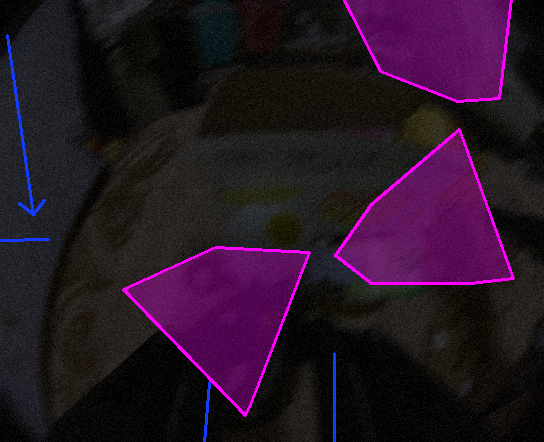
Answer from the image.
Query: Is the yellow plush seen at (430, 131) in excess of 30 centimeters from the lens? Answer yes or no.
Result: no
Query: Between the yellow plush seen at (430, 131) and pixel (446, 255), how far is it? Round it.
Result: Straight line: 14 centimeters.
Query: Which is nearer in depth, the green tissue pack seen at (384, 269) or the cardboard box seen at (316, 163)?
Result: The cardboard box, by the look of it.
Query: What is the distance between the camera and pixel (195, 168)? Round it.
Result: I'd say 26 centimeters.
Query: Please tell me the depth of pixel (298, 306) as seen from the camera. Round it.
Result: Depth: 8 centimeters.
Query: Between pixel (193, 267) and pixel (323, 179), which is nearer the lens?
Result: That would be pixel (323, 179).
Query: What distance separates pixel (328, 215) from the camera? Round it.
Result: Its depth is about 16 centimeters.
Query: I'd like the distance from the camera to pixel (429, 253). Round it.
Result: Estimated at 19 centimeters.
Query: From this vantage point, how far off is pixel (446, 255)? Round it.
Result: Somewhere near 18 centimeters.
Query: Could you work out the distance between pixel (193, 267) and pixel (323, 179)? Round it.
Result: Best guess: 14 centimeters.
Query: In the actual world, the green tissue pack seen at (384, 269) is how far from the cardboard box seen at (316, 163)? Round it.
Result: Close to 10 centimeters.
